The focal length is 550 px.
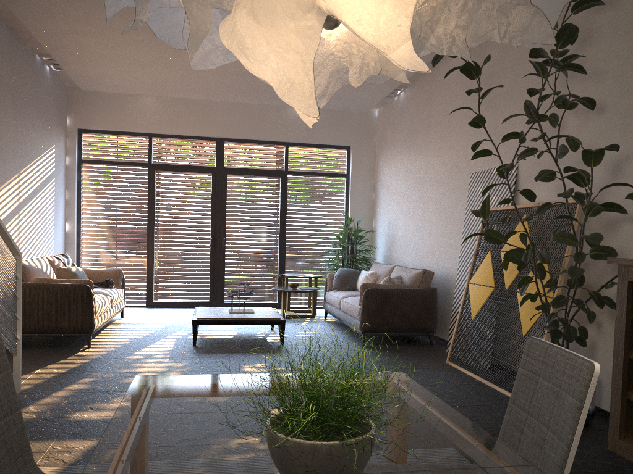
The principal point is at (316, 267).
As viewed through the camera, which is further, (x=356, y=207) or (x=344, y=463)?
(x=356, y=207)

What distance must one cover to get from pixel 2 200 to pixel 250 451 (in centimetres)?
601

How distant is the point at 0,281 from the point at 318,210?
658cm

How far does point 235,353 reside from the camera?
5.78m

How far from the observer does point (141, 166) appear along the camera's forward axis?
29.8 ft

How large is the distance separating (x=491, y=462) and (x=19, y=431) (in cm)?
130

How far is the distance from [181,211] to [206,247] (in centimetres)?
74

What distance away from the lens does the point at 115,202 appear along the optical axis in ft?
29.9

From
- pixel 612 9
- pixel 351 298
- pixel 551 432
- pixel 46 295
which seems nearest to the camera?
pixel 551 432

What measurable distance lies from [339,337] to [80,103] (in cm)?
568

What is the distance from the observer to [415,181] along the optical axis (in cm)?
779

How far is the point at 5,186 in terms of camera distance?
244 inches

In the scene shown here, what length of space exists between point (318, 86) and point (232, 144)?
836cm

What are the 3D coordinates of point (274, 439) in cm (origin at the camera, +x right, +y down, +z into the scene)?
(-9, 35, 111)

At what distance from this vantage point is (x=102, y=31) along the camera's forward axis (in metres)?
5.95

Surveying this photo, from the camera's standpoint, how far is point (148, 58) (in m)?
6.84

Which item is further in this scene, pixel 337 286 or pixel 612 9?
pixel 337 286

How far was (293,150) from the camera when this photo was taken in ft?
31.5

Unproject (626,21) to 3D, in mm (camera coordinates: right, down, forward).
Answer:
(2171, -1720, 3834)

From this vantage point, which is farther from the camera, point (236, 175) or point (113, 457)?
point (236, 175)

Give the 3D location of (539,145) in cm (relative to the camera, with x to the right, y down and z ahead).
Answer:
(197, -107, 482)

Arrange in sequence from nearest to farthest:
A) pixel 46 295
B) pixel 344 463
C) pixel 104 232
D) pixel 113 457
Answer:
1. pixel 344 463
2. pixel 113 457
3. pixel 46 295
4. pixel 104 232

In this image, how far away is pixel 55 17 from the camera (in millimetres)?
5612
